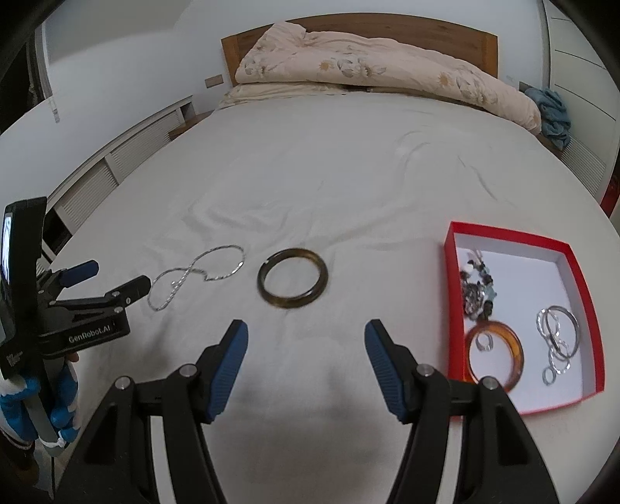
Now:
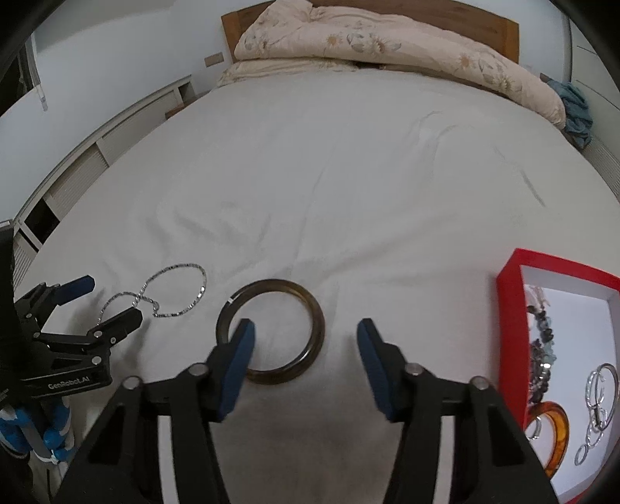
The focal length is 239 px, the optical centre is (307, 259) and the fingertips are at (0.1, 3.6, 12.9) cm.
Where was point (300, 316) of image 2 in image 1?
[312, 269]
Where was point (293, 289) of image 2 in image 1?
[307, 254]
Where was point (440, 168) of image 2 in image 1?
[410, 176]
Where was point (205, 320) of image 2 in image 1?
[248, 277]
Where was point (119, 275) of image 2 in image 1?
[162, 257]
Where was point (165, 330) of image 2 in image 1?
[215, 288]
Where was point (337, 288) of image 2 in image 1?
[335, 252]
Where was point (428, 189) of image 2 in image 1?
[400, 190]
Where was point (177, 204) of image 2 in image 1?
[210, 204]
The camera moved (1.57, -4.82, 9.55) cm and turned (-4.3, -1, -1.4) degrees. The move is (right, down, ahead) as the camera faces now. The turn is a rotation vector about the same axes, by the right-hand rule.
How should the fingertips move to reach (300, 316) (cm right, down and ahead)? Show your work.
Match in image 1: (312, 269)
Lens distortion: small
With the camera's turn undone = (312, 269) rotated by (4.3, 1, 1.4) degrees = (316, 251)
Disparity in y = 251 - 316 = -65 px
Pixels from centre = 251 - 259 = -8 px
Depth = (focal length * move down - pixels from centre * move ahead) / disparity = (239 * (-4.82) - (-8) * 9.55) / (-65) = (-1151.98 - (-76.4)) / (-65) = -1075.58 / (-65) = 16.5 cm
Right of the camera = (x - centre x) * depth / focal length = (300 - 307) * 16.5 / 239 = -0.5 cm
Down from the camera = (y - centre y) * depth / focal length = (316 - 259) * 16.5 / 239 = 3.9 cm
From the fingertips = (right, down, depth) - fingertips = (-0.5, 3.9, 16.5) - (0.1, 3.6, 12.9) = (-0.6, 0.3, 3.6) cm
Would closing now pinch that exact spot? no
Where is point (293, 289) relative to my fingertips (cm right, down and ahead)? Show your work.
Match in image 1: (307, 254)
Lens distortion: small
With the camera's turn undone = (307, 254) rotated by (4.3, 1, 1.4) degrees = (312, 236)
Disparity in y = 236 - 289 = -53 px
Pixels from centre = 236 - 259 = -23 px
Depth = (focal length * move down - pixels from centre * move ahead) / disparity = (239 * (-4.82) - (-23) * 9.55) / (-53) = (-1151.98 - (-219.65)) / (-53) = -932.33 / (-53) = 17.6 cm
Right of the camera = (x - centre x) * depth / focal length = (293 - 307) * 17.6 / 239 = -1.0 cm
Down from the camera = (y - centre y) * depth / focal length = (289 - 259) * 17.6 / 239 = 2.2 cm
From the fingertips = (right, down, depth) - fingertips = (-1.0, 2.2, 17.6) - (0.1, 3.6, 12.9) = (-1.1, -1.4, 4.7) cm
Would closing now pinch that exact spot? no
